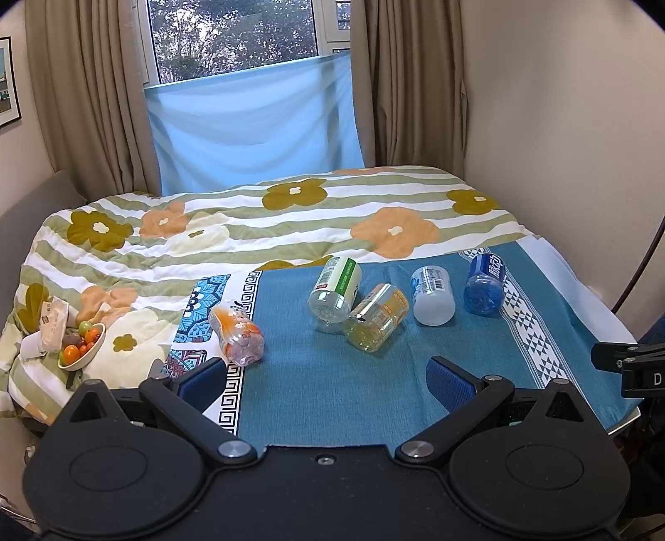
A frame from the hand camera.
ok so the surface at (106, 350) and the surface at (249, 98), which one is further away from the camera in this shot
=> surface at (249, 98)
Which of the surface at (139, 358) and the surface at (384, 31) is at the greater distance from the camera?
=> surface at (384, 31)
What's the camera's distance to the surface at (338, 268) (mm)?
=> 471
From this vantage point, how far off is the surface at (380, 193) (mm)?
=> 1191
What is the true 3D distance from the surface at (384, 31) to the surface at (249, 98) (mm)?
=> 773
